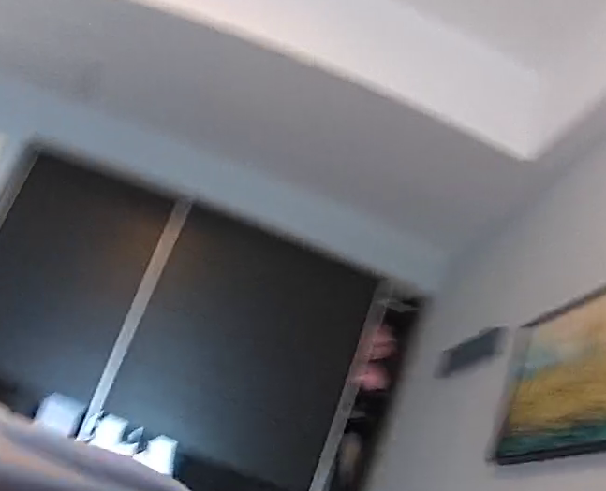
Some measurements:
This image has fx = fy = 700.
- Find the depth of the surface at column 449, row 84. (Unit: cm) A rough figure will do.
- 220cm
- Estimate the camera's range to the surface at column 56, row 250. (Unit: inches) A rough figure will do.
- 102in
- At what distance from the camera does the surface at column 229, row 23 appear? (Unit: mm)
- 2086mm
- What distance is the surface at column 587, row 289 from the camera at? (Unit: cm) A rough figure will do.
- 165cm
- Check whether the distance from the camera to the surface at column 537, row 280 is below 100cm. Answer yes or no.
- no
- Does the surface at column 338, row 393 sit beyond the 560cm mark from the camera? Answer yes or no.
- no
